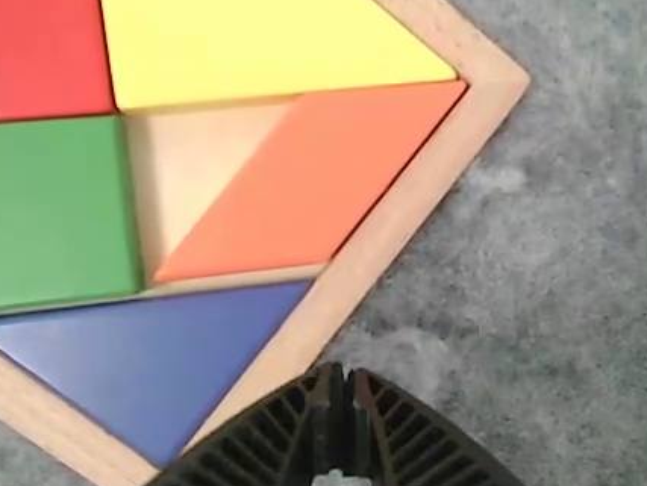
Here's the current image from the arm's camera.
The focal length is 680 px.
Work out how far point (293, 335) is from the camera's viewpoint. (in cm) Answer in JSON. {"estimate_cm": 14.5}
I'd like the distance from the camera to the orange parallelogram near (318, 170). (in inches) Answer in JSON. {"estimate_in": 5.8}
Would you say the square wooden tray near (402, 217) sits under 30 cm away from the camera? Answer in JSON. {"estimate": true}
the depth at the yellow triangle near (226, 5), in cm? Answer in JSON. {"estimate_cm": 14.6}
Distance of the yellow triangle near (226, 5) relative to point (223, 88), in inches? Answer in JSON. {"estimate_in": 0.7}
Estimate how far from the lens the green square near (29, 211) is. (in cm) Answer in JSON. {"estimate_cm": 14.2}
